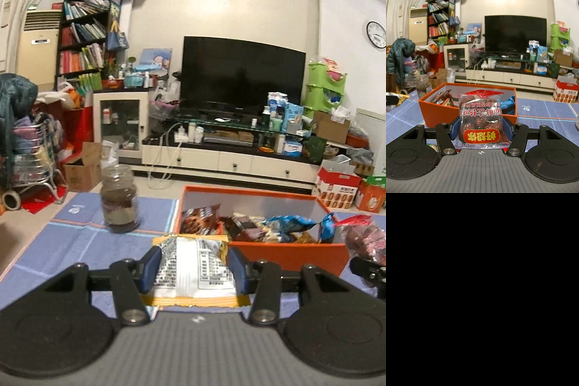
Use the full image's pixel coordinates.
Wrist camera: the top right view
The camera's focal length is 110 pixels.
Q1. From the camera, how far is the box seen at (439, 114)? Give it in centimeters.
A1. 29.5 cm or so.

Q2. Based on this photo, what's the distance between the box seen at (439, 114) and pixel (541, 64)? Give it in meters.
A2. Approximately 1.488 m.

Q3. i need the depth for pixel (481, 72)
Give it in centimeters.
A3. Estimated at 158.9 cm.

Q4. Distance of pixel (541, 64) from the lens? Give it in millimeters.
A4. Maybe 1345 mm.

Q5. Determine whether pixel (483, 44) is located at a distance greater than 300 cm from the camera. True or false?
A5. False.

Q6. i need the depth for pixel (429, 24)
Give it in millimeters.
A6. Maybe 1829 mm.

